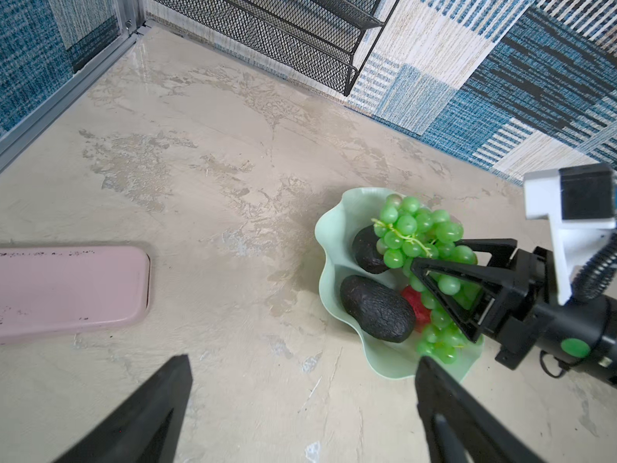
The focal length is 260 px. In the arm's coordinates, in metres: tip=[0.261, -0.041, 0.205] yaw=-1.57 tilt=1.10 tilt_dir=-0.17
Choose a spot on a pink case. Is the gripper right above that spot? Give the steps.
Pink case: pixel (40, 292)
Spot straight below the gripper: (231, 400)
Error right in the image: about -0.166 m
Error up in the image: about 0.066 m
Image right, in the arm's axes = (cos(yaw), sin(yaw)) = (cos(-1.57), sin(-1.57)) = (0.001, -1.000)
Image up, in the arm's axes = (-sin(yaw), cos(yaw)) = (1.000, 0.001)
Move = error right * image right + error up * image up = -0.166 * (0.001, -1.000) + 0.066 * (1.000, 0.001) = (0.066, 0.166) m
New position = tip + move = (0.261, -0.041) + (0.066, 0.166) = (0.327, 0.125) m
Length of the move = sqrt(0.066^2 + 0.166^2) = 0.179 m
Lined up (within 0.02 m)? 0.179 >= 0.02, so no
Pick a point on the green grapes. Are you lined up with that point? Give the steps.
Green grapes: pixel (410, 228)
Spot straight below the gripper: (231, 400)
Error right in the image: about 0.146 m
Error up in the image: about 0.137 m
Image right, in the arm's axes = (cos(yaw), sin(yaw)) = (cos(-1.57), sin(-1.57)) = (0.001, -1.000)
Image up, in the arm's axes = (-sin(yaw), cos(yaw)) = (1.000, 0.001)
Move = error right * image right + error up * image up = 0.146 * (0.001, -1.000) + 0.137 * (1.000, 0.001) = (0.137, -0.146) m
New position = tip + move = (0.261, -0.041) + (0.137, -0.146) = (0.398, -0.187) m
Length of the move = sqrt(0.137^2 + (-0.146)^2) = 0.200 m
Lined up (within 0.02 m)? 0.200 >= 0.02, so no
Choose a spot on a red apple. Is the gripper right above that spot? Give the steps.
Red apple: pixel (416, 305)
Spot straight below the gripper: (231, 400)
Error right in the image: about 0.200 m
Error up in the image: about 0.090 m
Image right, in the arm's axes = (cos(yaw), sin(yaw)) = (cos(-1.57), sin(-1.57)) = (0.001, -1.000)
Image up, in the arm's axes = (-sin(yaw), cos(yaw)) = (1.000, 0.001)
Move = error right * image right + error up * image up = 0.200 * (0.001, -1.000) + 0.090 * (1.000, 0.001) = (0.090, -0.200) m
New position = tip + move = (0.261, -0.041) + (0.090, -0.200) = (0.351, -0.241) m
Length of the move = sqrt(0.090^2 + (-0.200)^2) = 0.219 m
Lined up (within 0.02 m)? 0.219 >= 0.02, so no
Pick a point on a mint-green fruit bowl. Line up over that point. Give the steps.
Mint-green fruit bowl: pixel (326, 247)
Spot straight below the gripper: (231, 400)
Error right in the image: about 0.077 m
Error up in the image: about 0.136 m
Image right, in the arm's axes = (cos(yaw), sin(yaw)) = (cos(-1.57), sin(-1.57)) = (0.001, -1.000)
Image up, in the arm's axes = (-sin(yaw), cos(yaw)) = (1.000, 0.001)
Move = error right * image right + error up * image up = 0.077 * (0.001, -1.000) + 0.136 * (1.000, 0.001) = (0.136, -0.077) m
New position = tip + move = (0.261, -0.041) + (0.136, -0.077) = (0.397, -0.118) m
Length of the move = sqrt(0.136^2 + (-0.077)^2) = 0.156 m
Lined up before the move (within 0.02 m)? 0.156 >= 0.02, so no
